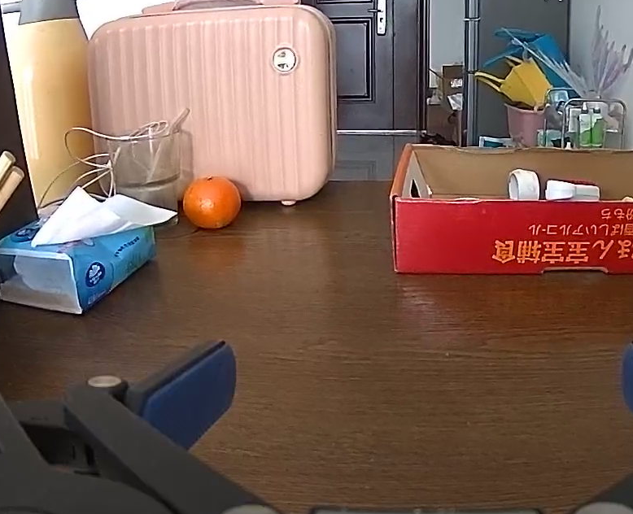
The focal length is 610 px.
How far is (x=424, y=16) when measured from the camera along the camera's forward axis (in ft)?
14.807

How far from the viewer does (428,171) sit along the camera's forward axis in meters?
0.713

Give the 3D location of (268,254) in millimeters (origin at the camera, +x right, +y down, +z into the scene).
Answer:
(-46, -2, 593)

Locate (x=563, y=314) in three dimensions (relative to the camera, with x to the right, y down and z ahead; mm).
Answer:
(187, 47, 440)

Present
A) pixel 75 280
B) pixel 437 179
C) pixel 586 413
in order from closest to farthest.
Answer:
1. pixel 586 413
2. pixel 75 280
3. pixel 437 179

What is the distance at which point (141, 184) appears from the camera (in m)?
0.671

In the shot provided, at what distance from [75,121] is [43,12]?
15.3 cm

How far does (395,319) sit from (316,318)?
60mm

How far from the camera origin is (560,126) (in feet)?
6.988

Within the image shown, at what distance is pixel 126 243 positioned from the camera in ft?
1.749

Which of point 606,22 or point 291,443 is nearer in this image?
point 291,443

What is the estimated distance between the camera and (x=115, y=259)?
1.687 ft

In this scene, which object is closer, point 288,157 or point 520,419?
point 520,419

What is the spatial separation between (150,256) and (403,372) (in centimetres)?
29.8

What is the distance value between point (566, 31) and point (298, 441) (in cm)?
312.7

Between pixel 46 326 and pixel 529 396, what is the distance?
371 mm

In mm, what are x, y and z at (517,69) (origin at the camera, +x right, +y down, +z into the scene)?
(934, -882, 2657)

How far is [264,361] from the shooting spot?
414mm

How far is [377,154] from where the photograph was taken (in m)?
4.229

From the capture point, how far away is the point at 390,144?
4.503m

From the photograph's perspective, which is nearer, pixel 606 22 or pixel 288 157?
pixel 288 157

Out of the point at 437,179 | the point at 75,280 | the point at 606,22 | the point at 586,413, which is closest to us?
the point at 586,413

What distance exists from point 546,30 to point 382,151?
5.382 feet
